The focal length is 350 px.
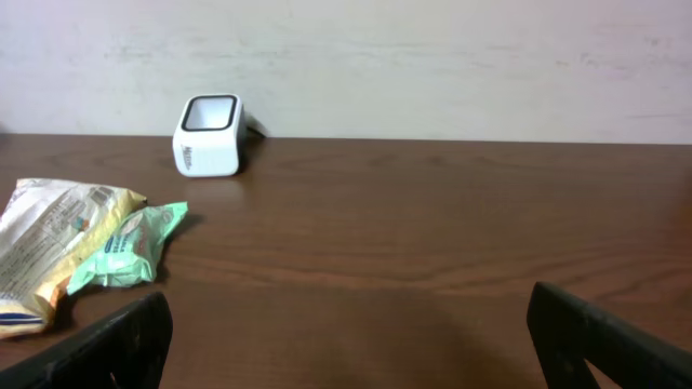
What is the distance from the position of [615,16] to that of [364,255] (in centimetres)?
48.5

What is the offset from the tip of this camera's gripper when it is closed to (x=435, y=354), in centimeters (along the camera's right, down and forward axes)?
(6.9, 8.6, 16.6)

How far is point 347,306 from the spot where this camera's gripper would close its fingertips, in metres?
0.215

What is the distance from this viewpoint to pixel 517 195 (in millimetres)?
446

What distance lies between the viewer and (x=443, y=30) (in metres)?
0.506

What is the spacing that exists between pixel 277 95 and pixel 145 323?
53.6 centimetres

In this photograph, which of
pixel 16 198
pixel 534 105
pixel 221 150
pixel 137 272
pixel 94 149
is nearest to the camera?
pixel 137 272

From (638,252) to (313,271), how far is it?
32.9 cm

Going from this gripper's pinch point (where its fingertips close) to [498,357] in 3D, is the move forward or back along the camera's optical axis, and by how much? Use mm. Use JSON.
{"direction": "forward", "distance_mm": 163}

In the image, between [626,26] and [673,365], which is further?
[626,26]

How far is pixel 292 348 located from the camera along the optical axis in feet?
0.877

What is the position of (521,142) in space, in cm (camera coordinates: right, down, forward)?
(29.8, -8.5, 58.3)

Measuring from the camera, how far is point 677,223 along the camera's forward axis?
0.391 metres

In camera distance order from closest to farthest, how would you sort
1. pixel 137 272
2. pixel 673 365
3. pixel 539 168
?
pixel 673 365 < pixel 137 272 < pixel 539 168

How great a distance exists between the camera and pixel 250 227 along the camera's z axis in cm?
39.9

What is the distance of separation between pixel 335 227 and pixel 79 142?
1.758 ft

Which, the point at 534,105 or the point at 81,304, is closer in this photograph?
the point at 81,304

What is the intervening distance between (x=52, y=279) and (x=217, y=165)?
0.228m

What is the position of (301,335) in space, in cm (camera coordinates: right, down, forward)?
(-3.3, 11.3, 27.7)

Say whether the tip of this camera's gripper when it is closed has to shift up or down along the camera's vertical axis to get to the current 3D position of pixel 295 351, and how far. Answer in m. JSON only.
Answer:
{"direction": "down", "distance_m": 0.086}

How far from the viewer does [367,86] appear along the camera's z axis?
55.9 centimetres

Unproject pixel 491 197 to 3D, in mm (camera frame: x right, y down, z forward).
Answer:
(188, 5, 442)

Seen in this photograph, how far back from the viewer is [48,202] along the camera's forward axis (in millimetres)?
339

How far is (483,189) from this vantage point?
0.458 metres

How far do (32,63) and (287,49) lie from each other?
17.22 inches

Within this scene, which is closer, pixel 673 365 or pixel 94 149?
pixel 673 365

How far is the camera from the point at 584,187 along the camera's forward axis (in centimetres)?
45.9
